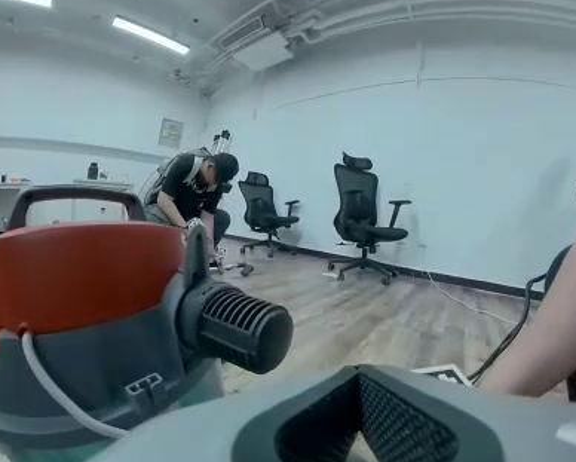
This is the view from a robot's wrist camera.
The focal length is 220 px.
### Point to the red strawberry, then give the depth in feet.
not in the image

### Pixel <493, 282> vs pixel <313, 314>, which is nearer the lens?
pixel <313, 314>

### Give the pixel coordinates of the black ribbed spout.
<241, 327>

